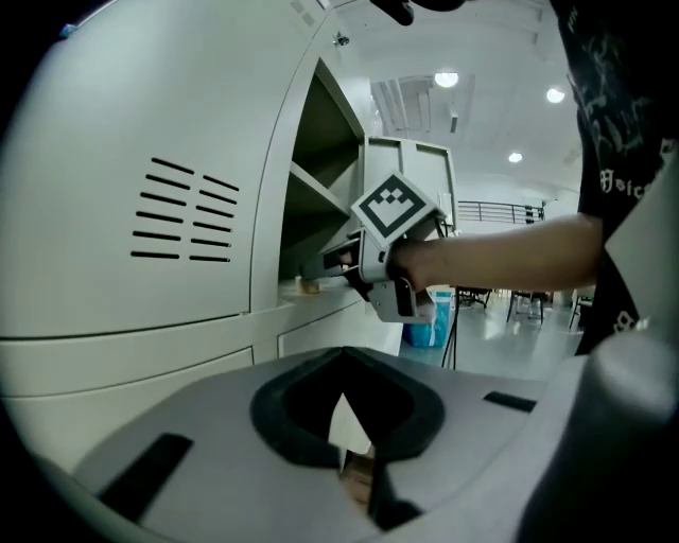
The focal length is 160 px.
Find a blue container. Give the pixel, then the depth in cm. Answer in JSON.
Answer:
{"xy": [424, 331], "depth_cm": 133.9}

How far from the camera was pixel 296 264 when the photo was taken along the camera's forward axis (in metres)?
0.521

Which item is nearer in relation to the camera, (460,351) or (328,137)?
(328,137)

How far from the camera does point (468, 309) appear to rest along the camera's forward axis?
2.888m

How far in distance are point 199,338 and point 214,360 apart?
22 mm

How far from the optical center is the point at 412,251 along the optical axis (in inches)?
6.62

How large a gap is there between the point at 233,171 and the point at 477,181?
7141mm

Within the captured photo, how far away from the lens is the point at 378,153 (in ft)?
1.235

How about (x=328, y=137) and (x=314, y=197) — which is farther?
(x=328, y=137)

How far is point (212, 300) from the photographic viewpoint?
0.095 meters

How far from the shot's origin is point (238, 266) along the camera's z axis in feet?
0.372

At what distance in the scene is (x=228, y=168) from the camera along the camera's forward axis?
0.094m

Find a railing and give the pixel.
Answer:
(494, 211)

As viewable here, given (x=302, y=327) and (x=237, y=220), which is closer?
(x=237, y=220)

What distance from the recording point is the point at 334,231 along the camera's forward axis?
456 mm

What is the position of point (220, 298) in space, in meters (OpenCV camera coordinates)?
(-0.088, 0.020, 0.101)

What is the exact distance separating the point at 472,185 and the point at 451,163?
6.485 metres

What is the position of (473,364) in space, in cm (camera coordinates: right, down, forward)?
(112.2, 78.7, 100.3)

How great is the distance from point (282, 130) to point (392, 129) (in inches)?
202.29
